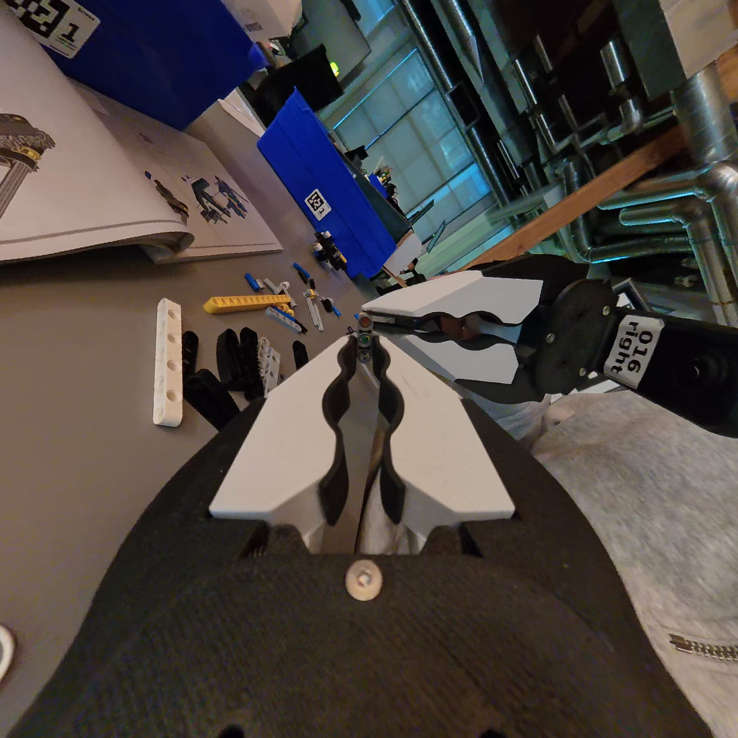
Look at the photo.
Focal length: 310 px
**When you look at this picture and think about how far things are from the camera, which would you say is nearer, the point at <437, 299> or the point at <608, 82>? Answer in a sentence.**
The point at <437, 299> is nearer the lens.

**I'd like to know which is nearer the camera: the point at <391, 252> or the point at <324, 542>. Answer in a sentence.**
The point at <324, 542> is in front.

**closest to cam between the point at <609, 461> and the point at <30, 431>? Tell me briefly.**
Closer: the point at <30, 431>

